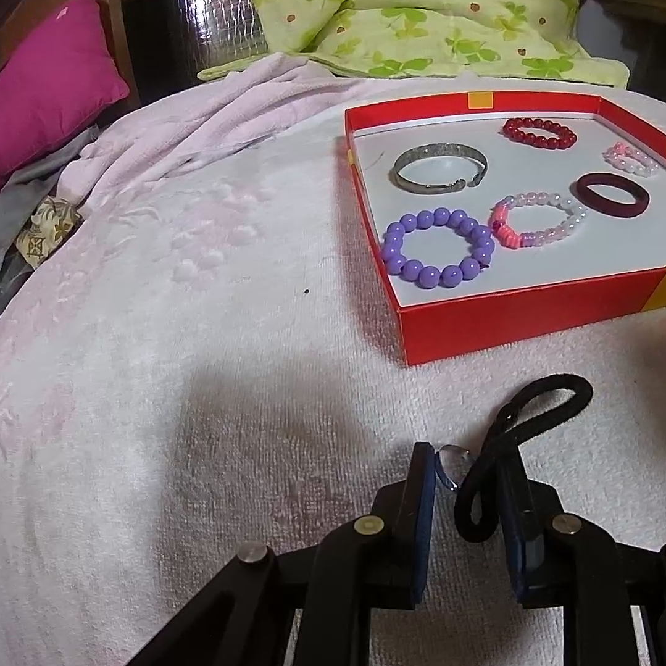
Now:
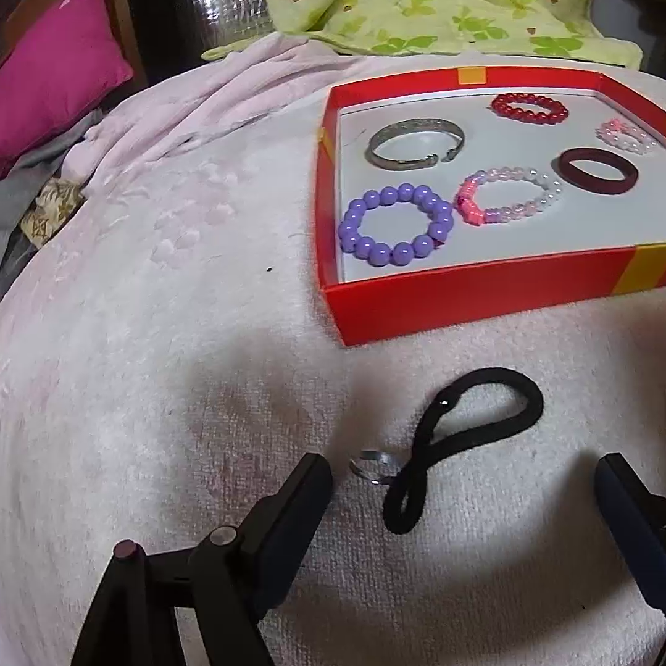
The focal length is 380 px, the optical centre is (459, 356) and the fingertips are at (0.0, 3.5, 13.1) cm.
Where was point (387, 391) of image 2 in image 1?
[454, 409]
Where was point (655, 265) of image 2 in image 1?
out of view
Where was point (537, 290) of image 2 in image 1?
[581, 309]
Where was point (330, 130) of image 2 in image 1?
[353, 153]
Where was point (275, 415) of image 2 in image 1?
[340, 436]
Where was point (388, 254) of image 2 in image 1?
[438, 277]
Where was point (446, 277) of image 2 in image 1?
[504, 298]
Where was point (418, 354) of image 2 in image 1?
[478, 372]
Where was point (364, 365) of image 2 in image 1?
[427, 384]
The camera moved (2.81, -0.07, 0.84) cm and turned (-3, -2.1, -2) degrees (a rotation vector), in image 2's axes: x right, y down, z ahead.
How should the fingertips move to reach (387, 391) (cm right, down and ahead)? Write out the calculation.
In image 1: (454, 409)
Lens distortion: small
With the camera's turn undone = (454, 409) rotated by (3, 2.1, 2) degrees = (466, 389)
Parallax in x = 466 - 387 = 79 px
Pixels from centre = 466 - 459 = 7 px
Depth = (focal length * move right - pixels from centre * move ahead) / parallax = (380 * 2.81 - 7 * 0.84) / 79 = (1067.8 - 5.88) / 79 = 1061.92 / 79 = 13.4 cm
Right of the camera = (x - centre x) * depth / focal length = (387 - 459) * 13.4 / 380 = -2.5 cm
Down from the camera = (y - centre y) * depth / focal length = (391 - 356) * 13.4 / 380 = 1.2 cm
From the fingertips = (right, down, depth) - fingertips = (-2.5, 1.2, 13.4) - (0.0, 3.5, 13.1) = (-2.5, -2.3, 0.3) cm
Between the fingers? no
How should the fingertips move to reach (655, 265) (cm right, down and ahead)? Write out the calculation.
In image 1: out of view, so can't triangulate
Depth ~ 14.1 cm
Right of the camera ~ 8.2 cm
Down from the camera ~ -3.8 cm
From the fingertips = (right, down, depth) - fingertips = (8.2, -3.8, 14.1) - (0.0, 3.5, 13.1) = (8.2, -7.3, 1.0) cm
Between the fingers? no
